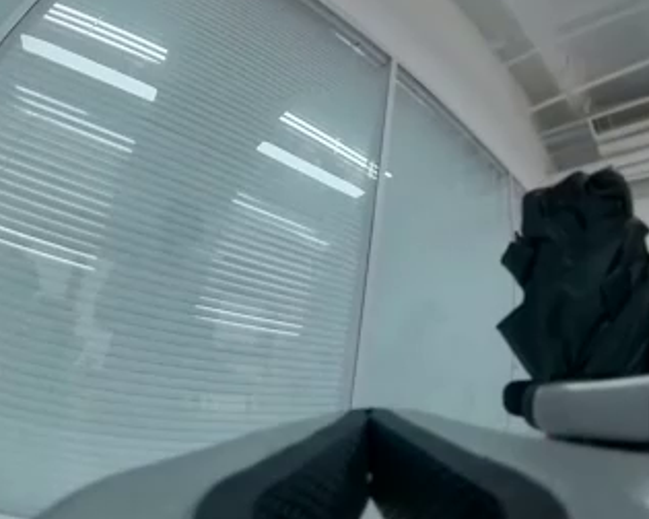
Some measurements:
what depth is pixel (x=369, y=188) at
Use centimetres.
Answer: 124.4cm
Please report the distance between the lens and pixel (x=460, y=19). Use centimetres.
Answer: 219.2cm
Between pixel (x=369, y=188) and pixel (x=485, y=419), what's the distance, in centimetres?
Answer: 142.0cm
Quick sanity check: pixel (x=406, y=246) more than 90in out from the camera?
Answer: no
